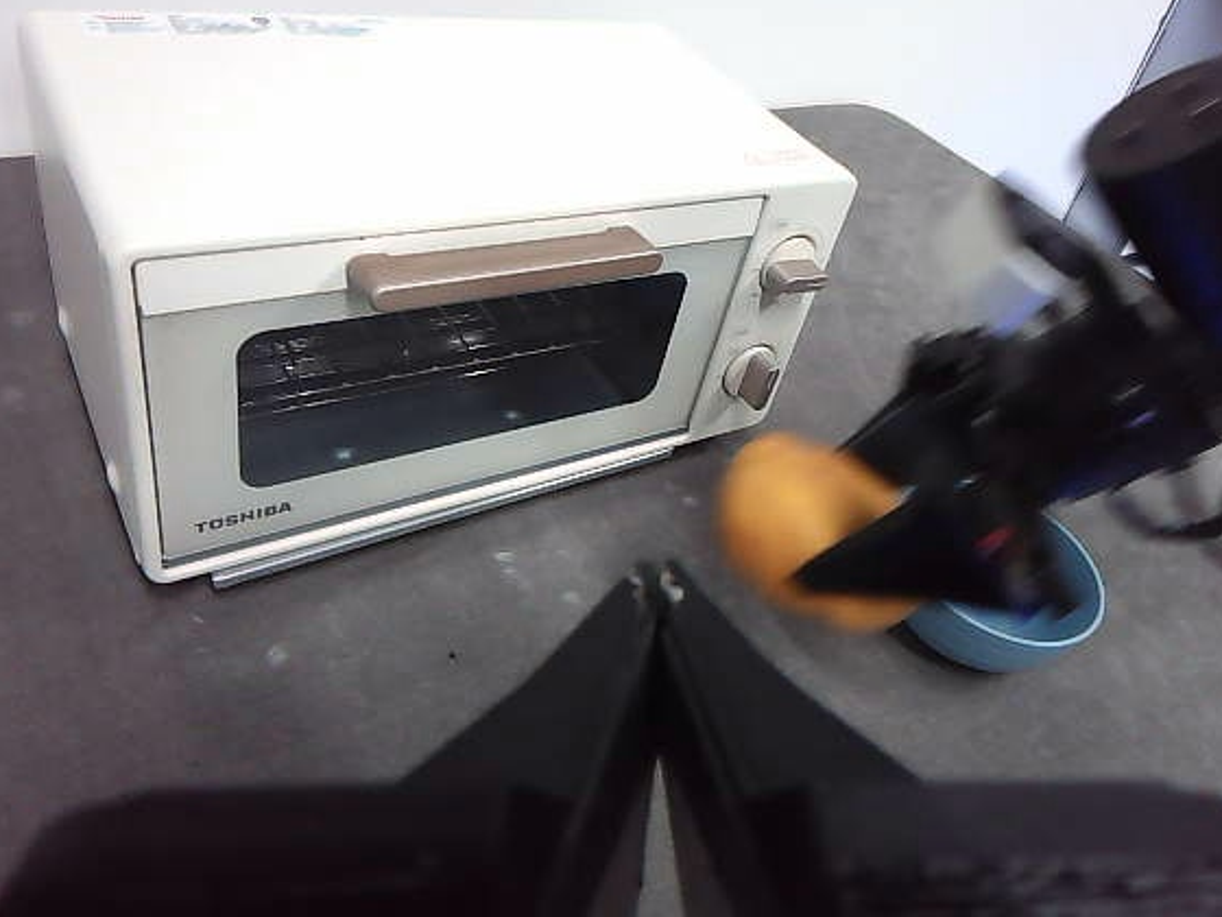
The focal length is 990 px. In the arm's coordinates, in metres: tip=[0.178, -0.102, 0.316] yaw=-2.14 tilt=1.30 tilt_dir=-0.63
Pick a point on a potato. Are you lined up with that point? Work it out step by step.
Potato: pixel (797, 522)
Where the gripper would land if lowered vertically: below the image
Error right in the image ≈ 0.095 m
Error up in the image ≈ 0.217 m
Image right, in the arm's axes = (cos(yaw), sin(yaw)) = (cos(-2.14), sin(-2.14)) = (-0.539, -0.842)
Image up, in the arm's axes = (-sin(yaw), cos(yaw)) = (0.842, -0.539)
Move = error right × image right + error up × image up = 0.095 × (-0.539, -0.842) + 0.217 × (0.842, -0.539) = (0.132, -0.197) m
New position = tip + move = (0.178, -0.102) + (0.132, -0.197) = (0.310, -0.299) m
Length of the move = √(0.132² + (-0.197)²) = 0.237 m
Lined up (within 0.02 m)? 0.237 ≥ 0.02, so no
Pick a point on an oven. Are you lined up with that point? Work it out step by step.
Oven: pixel (424, 284)
Where the gripper would land if lowered vertically: below the image
Error right in the image ≈ -0.070 m
Error up in the image ≈ 0.253 m
Image right, in the arm's axes = (cos(yaw), sin(yaw)) = (cos(-2.14), sin(-2.14)) = (-0.539, -0.842)
Image up, in the arm's axes = (-sin(yaw), cos(yaw)) = (0.842, -0.539)
Move = error right × image right + error up × image up = -0.070 × (-0.539, -0.842) + 0.253 × (0.842, -0.539) = (0.251, -0.077) m
New position = tip + move = (0.178, -0.102) + (0.251, -0.077) = (0.429, -0.179) m
Length of the move = √(0.251² + (-0.077)²) = 0.263 m
Lined up (within 0.02 m)? 0.263 ≥ 0.02, so no
